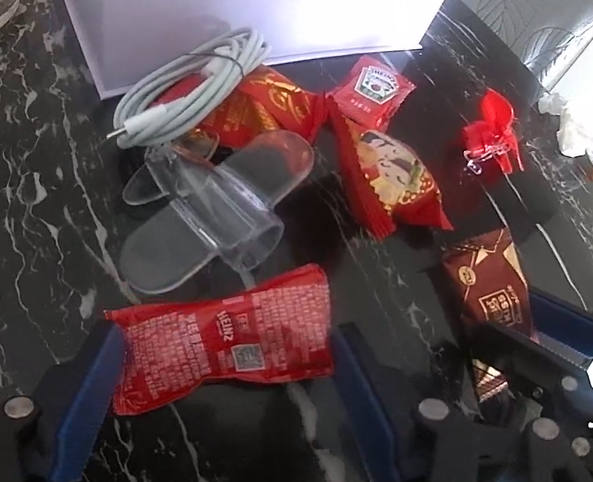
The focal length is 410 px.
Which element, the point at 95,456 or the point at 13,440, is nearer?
the point at 13,440

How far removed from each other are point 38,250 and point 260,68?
109mm

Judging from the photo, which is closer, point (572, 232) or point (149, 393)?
point (149, 393)

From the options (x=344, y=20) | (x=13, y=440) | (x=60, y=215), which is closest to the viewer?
(x=13, y=440)

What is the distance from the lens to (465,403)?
152 mm

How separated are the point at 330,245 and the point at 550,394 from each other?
0.101m

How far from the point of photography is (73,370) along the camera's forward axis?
0.266 feet

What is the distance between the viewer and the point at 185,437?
0.373 ft

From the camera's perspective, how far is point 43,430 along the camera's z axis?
0.204 ft

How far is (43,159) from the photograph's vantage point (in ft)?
0.449

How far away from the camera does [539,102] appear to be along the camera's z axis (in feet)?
0.936

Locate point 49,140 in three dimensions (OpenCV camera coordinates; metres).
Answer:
(-0.100, -0.041, 0.141)

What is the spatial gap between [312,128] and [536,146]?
19.7cm

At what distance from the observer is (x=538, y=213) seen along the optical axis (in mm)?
220

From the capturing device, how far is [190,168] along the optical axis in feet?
0.440

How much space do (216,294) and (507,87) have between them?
287 mm

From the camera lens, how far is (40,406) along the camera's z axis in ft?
0.222

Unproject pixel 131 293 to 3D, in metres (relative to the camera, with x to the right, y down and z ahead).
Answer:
(-0.054, 0.018, 0.126)

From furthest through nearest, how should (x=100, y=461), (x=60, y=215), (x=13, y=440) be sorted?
(x=60, y=215)
(x=100, y=461)
(x=13, y=440)

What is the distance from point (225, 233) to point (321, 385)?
0.062 metres

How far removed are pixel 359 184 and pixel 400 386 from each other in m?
0.076

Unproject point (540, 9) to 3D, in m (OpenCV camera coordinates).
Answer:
(0.320, -0.276, 0.384)

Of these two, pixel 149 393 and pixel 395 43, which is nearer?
pixel 149 393
